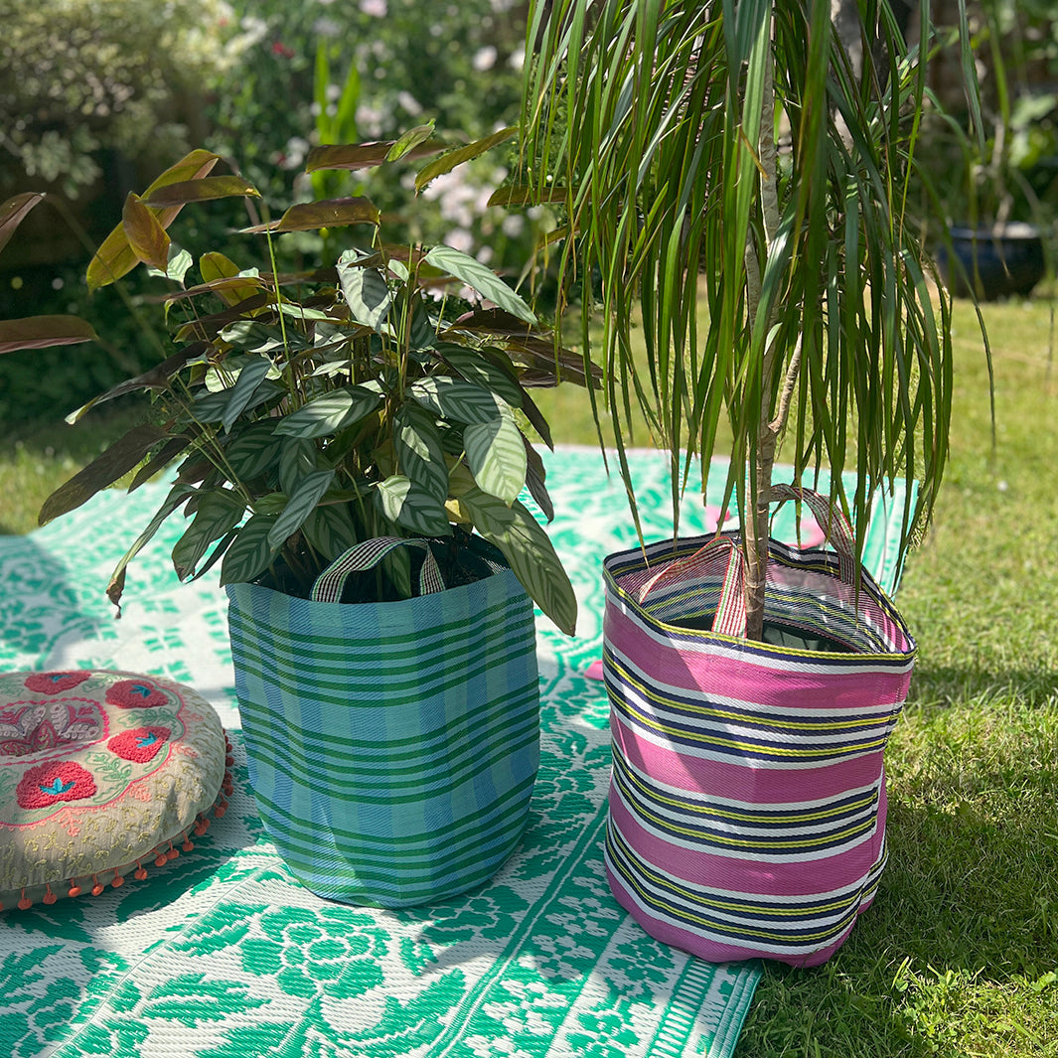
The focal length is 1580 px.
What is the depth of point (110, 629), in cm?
234.0
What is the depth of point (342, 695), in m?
1.579
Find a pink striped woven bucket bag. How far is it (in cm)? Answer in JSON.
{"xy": [751, 744], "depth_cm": 147.8}
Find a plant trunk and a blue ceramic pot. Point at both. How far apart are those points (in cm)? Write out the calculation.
Plant trunk: pixel (768, 372), depth ≈ 146.8 cm
Blue ceramic pot: pixel (993, 260), depth ≈ 455.1 cm
Difference across the image ≈ 127.7 cm
Depth difference = 455.1 - 146.8 = 308.3 cm
Straight-line distance = √(difference across the image² + depth difference²) = √(127.7² + 308.3²) = 333.7 cm
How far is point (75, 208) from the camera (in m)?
3.777
